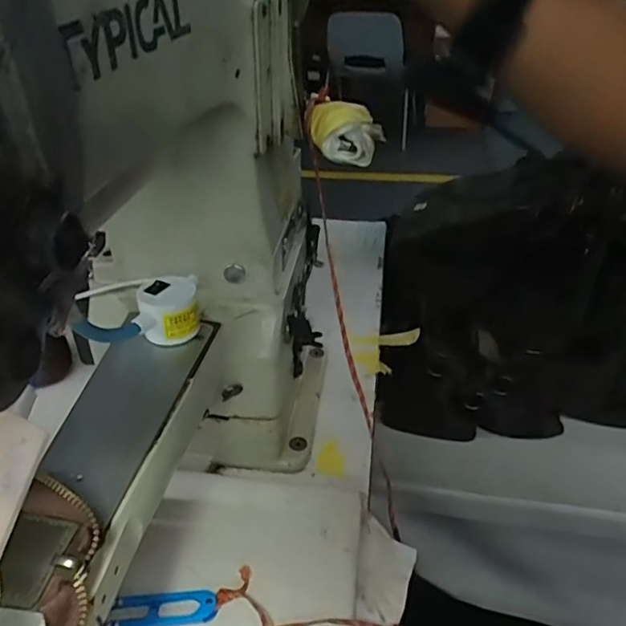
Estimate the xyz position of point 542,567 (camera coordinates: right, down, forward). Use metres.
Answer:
(0.314, 0.349, 0.744)

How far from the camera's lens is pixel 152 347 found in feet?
1.126

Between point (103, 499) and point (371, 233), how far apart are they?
24.27 inches

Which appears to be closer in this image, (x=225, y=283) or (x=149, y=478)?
(x=149, y=478)

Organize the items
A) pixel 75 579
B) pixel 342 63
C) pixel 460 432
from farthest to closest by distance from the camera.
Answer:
pixel 342 63 → pixel 460 432 → pixel 75 579

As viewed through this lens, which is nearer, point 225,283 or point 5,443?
point 5,443

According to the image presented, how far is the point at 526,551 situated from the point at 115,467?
65.0cm

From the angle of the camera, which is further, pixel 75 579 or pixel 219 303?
pixel 219 303

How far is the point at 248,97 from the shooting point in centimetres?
29.9

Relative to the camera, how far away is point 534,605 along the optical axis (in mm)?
799

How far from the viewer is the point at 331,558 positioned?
0.372 m

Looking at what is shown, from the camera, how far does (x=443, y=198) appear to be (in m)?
0.722

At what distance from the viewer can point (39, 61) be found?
145 millimetres

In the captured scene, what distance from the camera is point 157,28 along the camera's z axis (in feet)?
0.695

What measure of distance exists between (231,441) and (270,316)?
5.20 inches

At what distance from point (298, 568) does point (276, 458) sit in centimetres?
10.6

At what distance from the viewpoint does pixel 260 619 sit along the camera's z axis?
1.087 ft

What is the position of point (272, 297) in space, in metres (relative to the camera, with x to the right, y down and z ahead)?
(-0.029, -0.011, 0.385)

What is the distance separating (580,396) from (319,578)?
1.525ft

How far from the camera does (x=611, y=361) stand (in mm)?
635

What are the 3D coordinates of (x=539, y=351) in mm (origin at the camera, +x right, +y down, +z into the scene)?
(269, 45, 644)

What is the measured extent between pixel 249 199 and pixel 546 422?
570 mm

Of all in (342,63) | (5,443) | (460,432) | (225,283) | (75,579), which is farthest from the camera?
(342,63)
